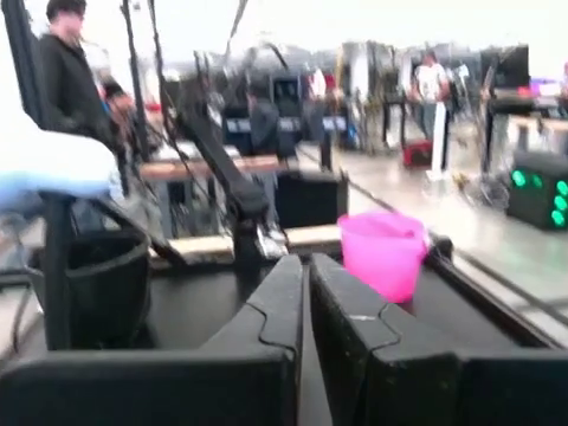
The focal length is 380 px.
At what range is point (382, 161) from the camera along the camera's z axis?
18.779ft

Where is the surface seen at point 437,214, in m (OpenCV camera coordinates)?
(1.436, 0.016, 3.684)

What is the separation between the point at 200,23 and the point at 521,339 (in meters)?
4.593

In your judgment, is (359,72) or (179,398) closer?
(179,398)

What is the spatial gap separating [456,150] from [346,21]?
225.0cm

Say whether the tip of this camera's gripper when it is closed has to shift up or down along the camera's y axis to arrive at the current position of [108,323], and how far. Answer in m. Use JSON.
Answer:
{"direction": "down", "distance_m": 0.137}

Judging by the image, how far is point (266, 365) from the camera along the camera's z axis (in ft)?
0.120

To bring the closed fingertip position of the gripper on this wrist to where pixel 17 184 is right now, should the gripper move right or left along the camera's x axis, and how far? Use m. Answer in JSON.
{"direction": "left", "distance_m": 0.248}

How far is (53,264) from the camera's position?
343 millimetres

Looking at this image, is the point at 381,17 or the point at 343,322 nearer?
the point at 343,322

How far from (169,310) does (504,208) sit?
3.789 meters

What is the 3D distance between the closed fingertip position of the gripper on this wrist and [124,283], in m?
0.476

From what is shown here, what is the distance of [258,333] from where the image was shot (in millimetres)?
63

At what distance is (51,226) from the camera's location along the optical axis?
0.340m

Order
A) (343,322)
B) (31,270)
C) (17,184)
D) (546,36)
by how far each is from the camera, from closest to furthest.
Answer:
(343,322), (17,184), (31,270), (546,36)

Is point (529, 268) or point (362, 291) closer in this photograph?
point (362, 291)

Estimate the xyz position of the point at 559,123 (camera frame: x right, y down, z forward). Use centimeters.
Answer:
(207.7, -67.6, 298.5)

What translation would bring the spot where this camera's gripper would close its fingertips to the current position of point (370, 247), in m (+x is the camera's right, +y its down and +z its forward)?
(0.129, 0.036, 0.494)

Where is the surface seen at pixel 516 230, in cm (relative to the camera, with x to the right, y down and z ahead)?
(192.4, 14.2, 326.7)

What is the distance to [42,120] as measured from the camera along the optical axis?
0.672 metres

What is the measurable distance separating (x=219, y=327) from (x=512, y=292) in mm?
2267

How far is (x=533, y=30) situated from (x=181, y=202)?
4.135 metres

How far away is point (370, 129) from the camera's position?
5.509 metres

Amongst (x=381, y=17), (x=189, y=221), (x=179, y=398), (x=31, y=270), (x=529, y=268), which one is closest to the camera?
(x=179, y=398)

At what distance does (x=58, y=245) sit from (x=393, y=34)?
537.4 centimetres

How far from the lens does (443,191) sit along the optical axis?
446.6 cm

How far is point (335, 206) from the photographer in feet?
9.400
